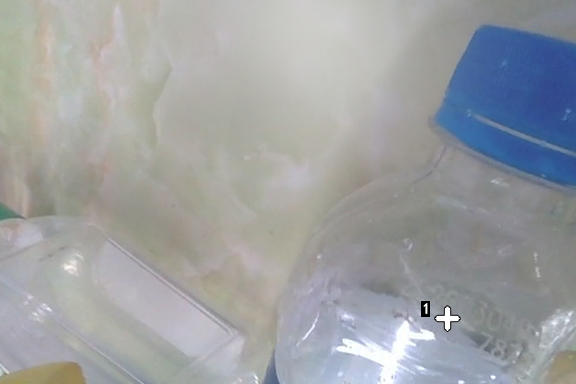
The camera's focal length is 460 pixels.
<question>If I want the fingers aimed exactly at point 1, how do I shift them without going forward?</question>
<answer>You'd go 24 millimetres to the right and 17 millimetres up.</answer>
